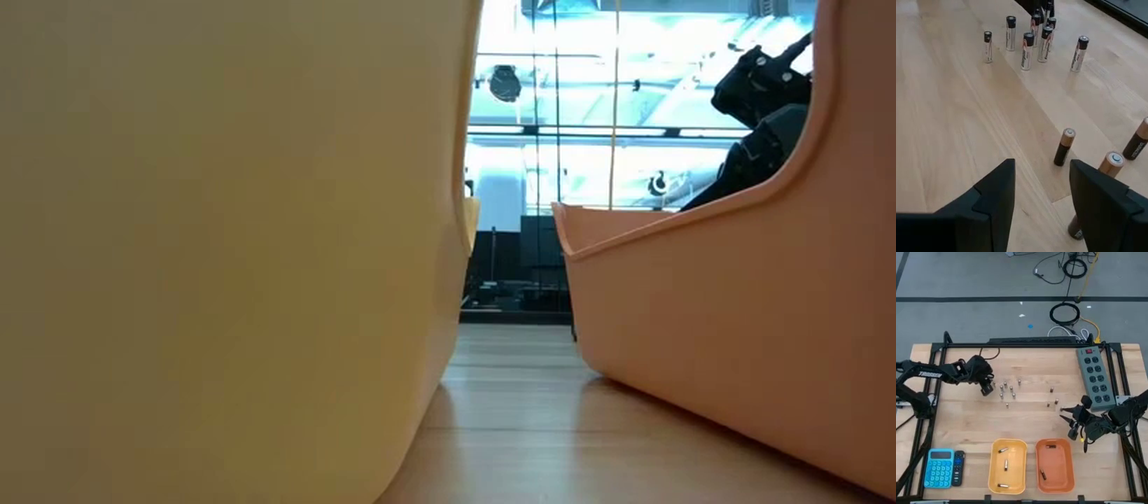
the dark batteries at x=1064, y=146 from gripper fingertips: 0.082 meters
